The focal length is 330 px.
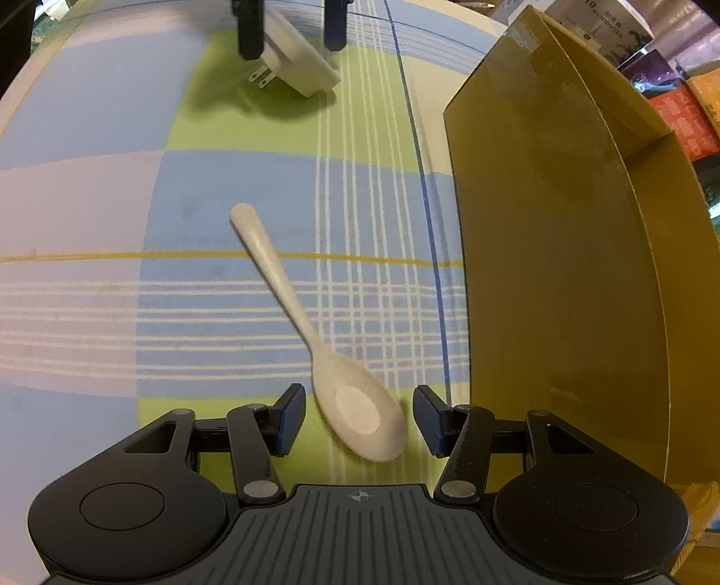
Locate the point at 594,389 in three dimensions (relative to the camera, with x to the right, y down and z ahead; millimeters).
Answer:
(91, 30, 105)

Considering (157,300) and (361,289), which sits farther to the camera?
(361,289)

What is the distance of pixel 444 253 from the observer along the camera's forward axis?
200mm

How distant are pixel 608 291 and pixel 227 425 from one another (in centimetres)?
13.6

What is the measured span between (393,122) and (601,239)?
0.545ft

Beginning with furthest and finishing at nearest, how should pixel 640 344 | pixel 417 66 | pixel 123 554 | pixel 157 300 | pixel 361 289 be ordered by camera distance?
1. pixel 417 66
2. pixel 361 289
3. pixel 157 300
4. pixel 640 344
5. pixel 123 554

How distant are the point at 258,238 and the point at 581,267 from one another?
5.85 inches

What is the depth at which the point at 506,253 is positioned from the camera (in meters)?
0.16

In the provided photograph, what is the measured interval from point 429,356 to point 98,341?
0.17 m

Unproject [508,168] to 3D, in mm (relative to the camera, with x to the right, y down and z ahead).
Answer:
(82, -79, 161)

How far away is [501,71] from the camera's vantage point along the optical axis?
6.18 inches

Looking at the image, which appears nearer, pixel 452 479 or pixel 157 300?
pixel 452 479

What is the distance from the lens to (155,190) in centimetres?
15.0

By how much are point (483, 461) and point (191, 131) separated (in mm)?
213

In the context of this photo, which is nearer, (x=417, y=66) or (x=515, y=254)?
(x=515, y=254)

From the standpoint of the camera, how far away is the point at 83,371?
121mm

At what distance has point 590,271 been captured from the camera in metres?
0.11

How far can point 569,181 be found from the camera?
0.12m

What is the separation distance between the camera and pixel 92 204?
0.14m

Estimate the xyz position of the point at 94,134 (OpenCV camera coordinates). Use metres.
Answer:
(-0.166, -0.112, 0.140)

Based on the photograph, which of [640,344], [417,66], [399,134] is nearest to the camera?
[640,344]

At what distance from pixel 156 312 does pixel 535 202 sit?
190mm

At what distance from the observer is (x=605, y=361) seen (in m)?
0.10
